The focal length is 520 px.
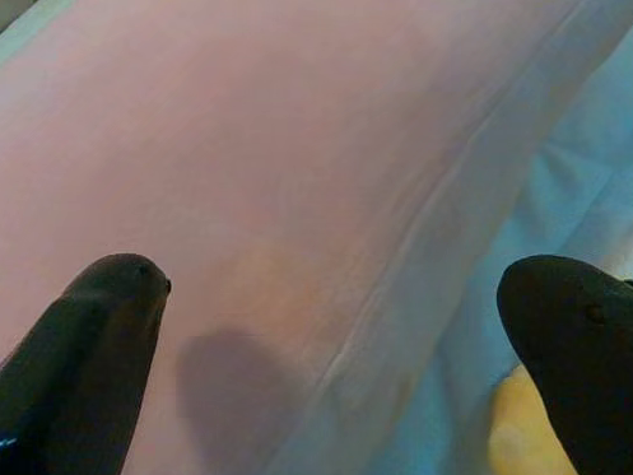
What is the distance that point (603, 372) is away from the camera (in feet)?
0.249

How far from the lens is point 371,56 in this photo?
0.175 meters

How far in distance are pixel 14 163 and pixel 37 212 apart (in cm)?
2.5

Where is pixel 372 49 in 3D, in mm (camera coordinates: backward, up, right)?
(-177, 65, 19)

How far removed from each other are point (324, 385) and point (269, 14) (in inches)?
5.36

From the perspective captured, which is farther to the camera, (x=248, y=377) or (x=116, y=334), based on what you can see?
(x=248, y=377)

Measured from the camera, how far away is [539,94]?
0.188 metres

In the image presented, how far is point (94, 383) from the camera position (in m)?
0.068

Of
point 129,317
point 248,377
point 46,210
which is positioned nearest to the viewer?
point 129,317

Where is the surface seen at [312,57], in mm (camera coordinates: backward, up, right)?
(-176, 62, -1)

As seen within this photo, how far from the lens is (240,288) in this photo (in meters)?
0.138

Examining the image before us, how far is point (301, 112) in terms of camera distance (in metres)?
0.165

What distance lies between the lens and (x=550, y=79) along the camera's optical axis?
190mm

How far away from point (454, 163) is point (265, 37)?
0.081 m

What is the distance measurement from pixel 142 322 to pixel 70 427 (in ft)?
0.083

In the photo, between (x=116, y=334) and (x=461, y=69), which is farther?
(x=461, y=69)

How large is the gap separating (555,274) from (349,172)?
0.251 feet

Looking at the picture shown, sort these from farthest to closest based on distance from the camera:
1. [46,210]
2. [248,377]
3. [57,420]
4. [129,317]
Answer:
[46,210] → [248,377] → [129,317] → [57,420]

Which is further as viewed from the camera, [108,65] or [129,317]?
[108,65]

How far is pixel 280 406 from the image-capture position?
12.6 cm

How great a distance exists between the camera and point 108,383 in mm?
72

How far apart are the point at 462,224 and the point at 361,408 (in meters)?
0.068

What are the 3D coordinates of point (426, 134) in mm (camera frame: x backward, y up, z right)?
(-162, 32, 34)
